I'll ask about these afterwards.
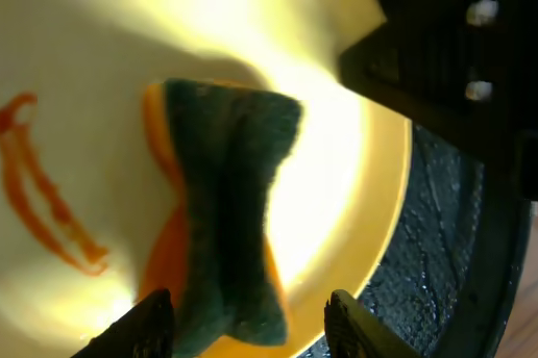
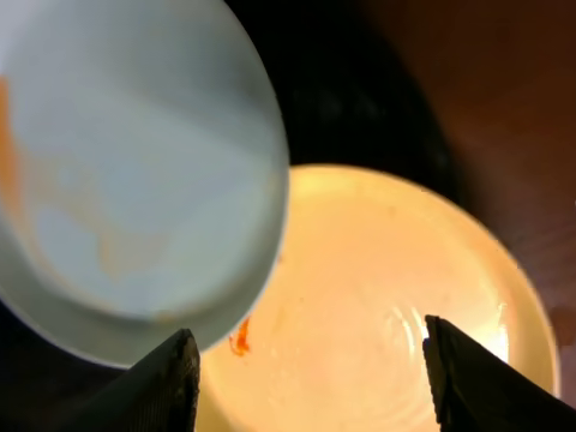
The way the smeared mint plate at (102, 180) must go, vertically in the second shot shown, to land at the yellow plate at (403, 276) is down.
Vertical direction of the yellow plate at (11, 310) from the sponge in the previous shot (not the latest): down
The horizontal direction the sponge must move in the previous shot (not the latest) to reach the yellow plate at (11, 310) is left.
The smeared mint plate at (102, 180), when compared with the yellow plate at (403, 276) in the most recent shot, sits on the left.
